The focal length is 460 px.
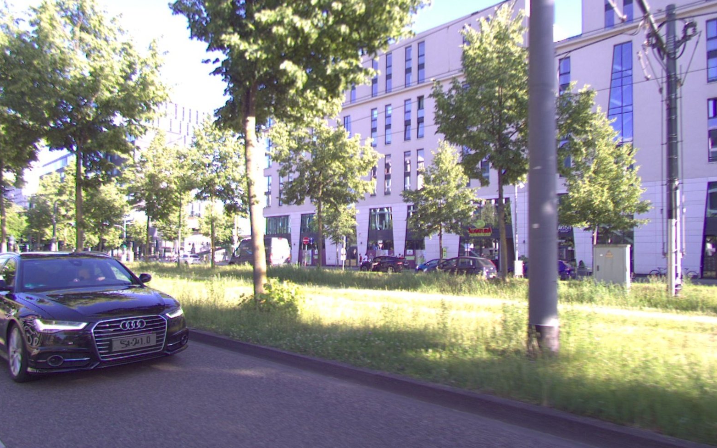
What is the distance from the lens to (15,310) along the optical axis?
5.61 meters

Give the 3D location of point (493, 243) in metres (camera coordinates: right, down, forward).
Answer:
(13.90, 1.93, 47.21)

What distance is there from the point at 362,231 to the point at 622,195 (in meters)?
32.3

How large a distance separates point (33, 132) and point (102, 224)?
31656 millimetres

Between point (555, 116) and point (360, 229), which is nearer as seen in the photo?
point (555, 116)

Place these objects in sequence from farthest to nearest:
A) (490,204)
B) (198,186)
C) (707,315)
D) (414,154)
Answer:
(414,154), (490,204), (198,186), (707,315)

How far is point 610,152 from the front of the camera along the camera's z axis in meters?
25.1

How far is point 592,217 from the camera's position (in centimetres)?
2563

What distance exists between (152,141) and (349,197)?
2168cm

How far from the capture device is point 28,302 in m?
5.64

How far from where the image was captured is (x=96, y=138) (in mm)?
15431

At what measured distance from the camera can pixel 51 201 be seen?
189 feet

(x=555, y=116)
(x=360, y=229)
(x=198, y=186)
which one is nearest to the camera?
(x=555, y=116)

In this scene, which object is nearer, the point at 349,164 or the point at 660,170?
the point at 349,164

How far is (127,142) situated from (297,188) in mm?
47593

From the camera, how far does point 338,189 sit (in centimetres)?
2383

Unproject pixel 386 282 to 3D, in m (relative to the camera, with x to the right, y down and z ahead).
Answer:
(1.08, 2.19, 17.63)

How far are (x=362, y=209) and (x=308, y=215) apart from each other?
9687mm

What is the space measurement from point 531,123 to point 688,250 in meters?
11.2

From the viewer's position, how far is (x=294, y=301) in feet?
25.7

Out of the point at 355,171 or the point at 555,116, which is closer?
the point at 555,116

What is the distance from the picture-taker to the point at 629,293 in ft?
42.2

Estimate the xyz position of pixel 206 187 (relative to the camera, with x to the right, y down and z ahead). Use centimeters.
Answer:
(-1055, -246, 3168)
